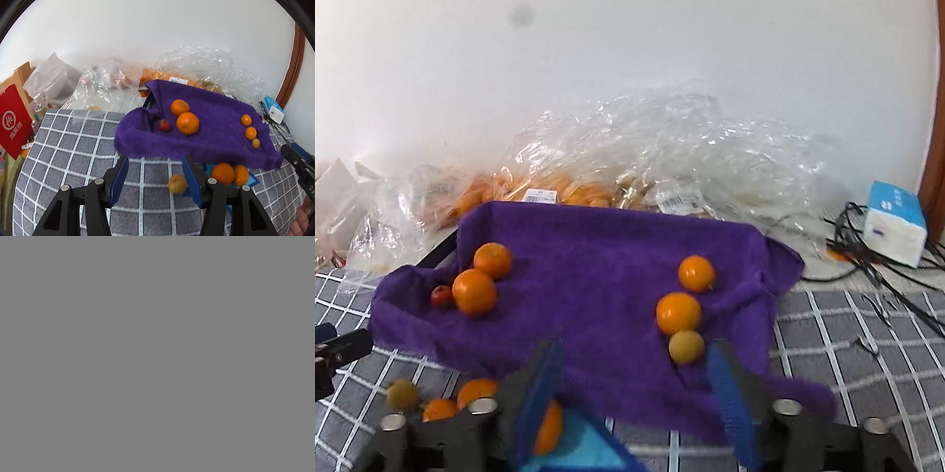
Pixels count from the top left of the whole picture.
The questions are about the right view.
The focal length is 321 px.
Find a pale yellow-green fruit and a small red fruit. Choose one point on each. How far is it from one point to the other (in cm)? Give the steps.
Pale yellow-green fruit: at (686, 347), depth ≈ 21.3 cm
Small red fruit: at (440, 296), depth ≈ 26.1 cm
Gap across the image ≈ 22.0 cm
Depth gap = 26.1 − 21.3 = 4.8 cm
Total distance = √(gap across the image² + depth gap²) = √(22.0² + 4.8²) = 22.5 cm
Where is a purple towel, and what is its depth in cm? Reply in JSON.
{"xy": [588, 294], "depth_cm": 28.4}
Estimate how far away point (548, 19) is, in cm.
35.3
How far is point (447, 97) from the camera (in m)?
0.43
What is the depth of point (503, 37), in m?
0.37
